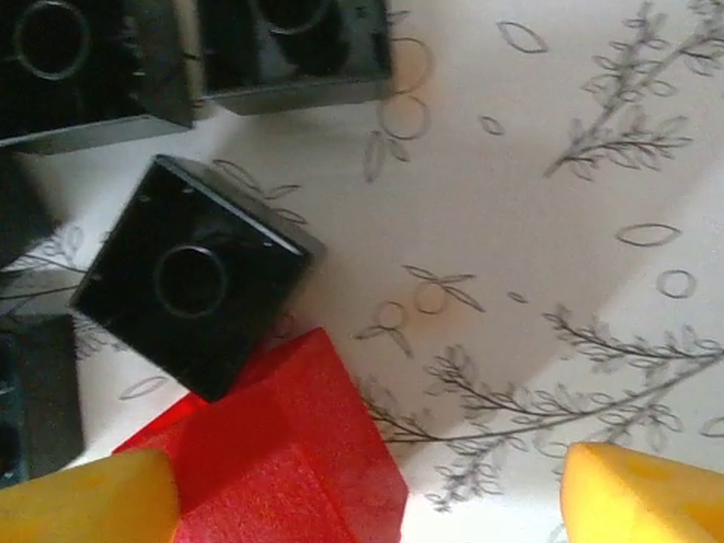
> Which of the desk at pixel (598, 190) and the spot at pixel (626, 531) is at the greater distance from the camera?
I'd go with the desk at pixel (598, 190).
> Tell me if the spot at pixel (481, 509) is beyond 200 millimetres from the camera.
No
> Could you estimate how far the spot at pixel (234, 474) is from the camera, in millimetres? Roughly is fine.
Looks like 94 millimetres.
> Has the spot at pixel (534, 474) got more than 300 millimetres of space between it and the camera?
No
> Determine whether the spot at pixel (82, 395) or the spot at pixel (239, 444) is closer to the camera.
Should be the spot at pixel (239, 444).
